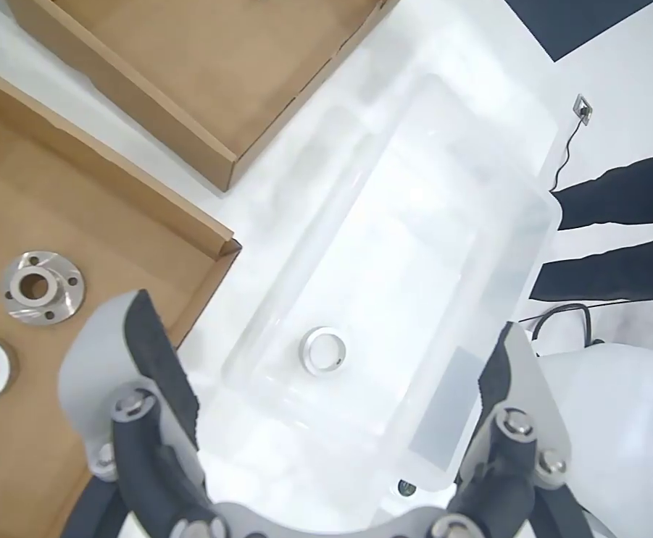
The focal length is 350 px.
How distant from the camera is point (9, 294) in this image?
245 mm

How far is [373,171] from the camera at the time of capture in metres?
0.379

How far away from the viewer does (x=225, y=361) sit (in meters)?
0.298

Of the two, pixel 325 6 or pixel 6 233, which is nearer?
pixel 6 233

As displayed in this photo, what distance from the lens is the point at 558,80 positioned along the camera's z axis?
1.691 feet

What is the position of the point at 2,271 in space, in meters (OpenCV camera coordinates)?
(-0.243, 0.000, 0.249)

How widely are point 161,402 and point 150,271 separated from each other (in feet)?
0.771

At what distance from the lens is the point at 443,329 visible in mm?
384

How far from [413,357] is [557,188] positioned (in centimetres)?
167.5

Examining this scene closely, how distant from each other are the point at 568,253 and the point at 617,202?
74.5 centimetres

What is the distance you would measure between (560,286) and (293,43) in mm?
1094

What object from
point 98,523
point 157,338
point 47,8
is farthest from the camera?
point 47,8

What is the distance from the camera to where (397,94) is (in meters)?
0.406

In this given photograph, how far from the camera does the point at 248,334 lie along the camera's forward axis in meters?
0.310

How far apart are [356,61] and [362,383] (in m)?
0.340

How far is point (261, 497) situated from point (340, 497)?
82mm

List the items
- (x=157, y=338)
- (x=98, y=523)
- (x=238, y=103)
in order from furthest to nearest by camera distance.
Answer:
(x=238, y=103) > (x=157, y=338) > (x=98, y=523)

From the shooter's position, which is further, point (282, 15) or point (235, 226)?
point (282, 15)

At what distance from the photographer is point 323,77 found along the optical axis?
0.337 metres

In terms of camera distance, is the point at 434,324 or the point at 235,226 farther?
the point at 434,324

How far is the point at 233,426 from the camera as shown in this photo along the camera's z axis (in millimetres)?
294

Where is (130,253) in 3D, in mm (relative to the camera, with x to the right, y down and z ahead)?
(-160, -13, 282)

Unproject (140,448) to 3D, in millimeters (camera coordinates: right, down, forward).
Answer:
(-40, 38, 69)
